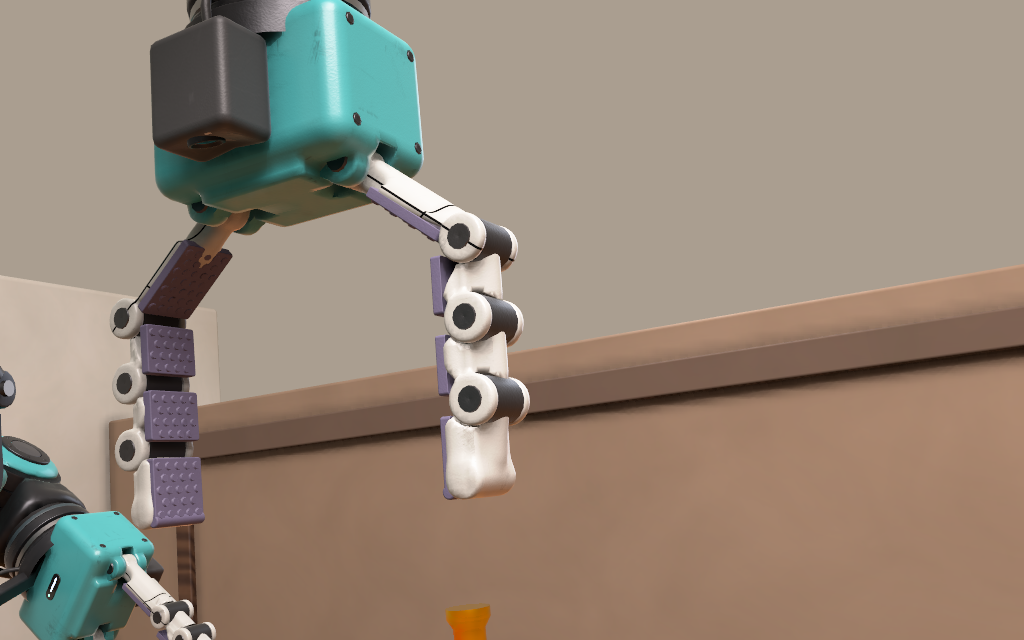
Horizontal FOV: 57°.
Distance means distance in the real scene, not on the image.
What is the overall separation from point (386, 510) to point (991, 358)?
5.067 ft

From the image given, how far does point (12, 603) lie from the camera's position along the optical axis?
2751 mm

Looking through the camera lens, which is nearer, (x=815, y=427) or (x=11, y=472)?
(x=11, y=472)

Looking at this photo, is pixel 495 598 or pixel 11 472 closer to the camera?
pixel 11 472

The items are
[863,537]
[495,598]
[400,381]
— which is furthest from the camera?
[400,381]

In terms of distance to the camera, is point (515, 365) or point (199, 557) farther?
point (199, 557)

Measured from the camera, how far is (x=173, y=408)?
33.8 cm

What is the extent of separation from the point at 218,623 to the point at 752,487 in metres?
1.673

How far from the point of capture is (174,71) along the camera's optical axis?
11.44 inches

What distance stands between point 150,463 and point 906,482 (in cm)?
192.4

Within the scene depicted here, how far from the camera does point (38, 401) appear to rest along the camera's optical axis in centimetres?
293.4

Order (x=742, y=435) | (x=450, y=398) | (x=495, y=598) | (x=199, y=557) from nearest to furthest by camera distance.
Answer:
(x=450, y=398) < (x=742, y=435) < (x=495, y=598) < (x=199, y=557)

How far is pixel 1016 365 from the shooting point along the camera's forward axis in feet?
6.234

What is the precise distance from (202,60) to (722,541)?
202.7 centimetres

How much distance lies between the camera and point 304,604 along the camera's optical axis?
267.6 centimetres

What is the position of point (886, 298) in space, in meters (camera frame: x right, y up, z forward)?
(0.809, 0.046, 2.030)

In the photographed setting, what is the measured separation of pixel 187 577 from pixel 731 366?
179.7 centimetres

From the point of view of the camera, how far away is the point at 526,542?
2370 millimetres

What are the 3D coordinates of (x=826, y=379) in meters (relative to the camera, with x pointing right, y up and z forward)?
(0.693, -0.131, 2.071)

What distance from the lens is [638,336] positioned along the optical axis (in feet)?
7.509

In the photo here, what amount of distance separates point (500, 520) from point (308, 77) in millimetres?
2200

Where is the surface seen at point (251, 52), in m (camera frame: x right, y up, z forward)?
(-0.081, 0.084, 0.294)

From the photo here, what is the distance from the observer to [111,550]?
62.5 centimetres
